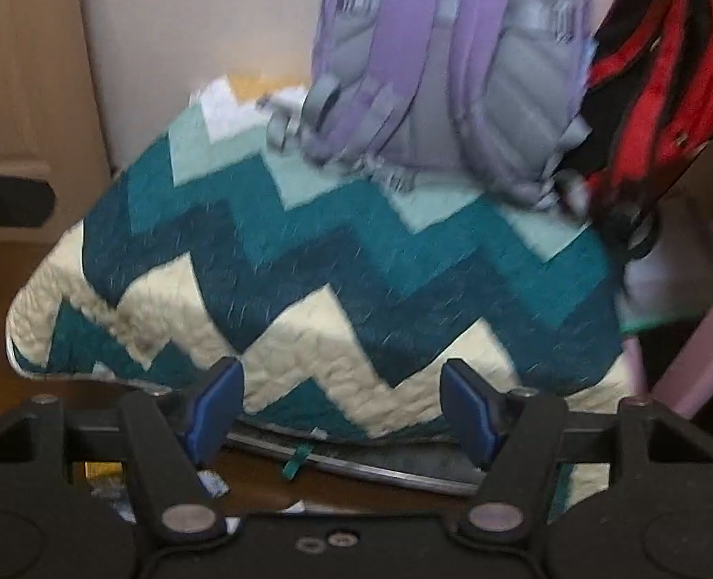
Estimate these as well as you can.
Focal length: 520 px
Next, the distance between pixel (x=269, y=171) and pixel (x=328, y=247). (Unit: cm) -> 14.7 centimetres
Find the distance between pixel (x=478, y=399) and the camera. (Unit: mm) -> 102 millimetres
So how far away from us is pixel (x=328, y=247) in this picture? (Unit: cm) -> 50.0 centimetres
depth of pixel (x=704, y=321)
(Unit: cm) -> 39.9 centimetres
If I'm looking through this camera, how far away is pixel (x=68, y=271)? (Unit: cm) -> 45.8 centimetres
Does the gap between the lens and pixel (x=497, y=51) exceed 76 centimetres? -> no
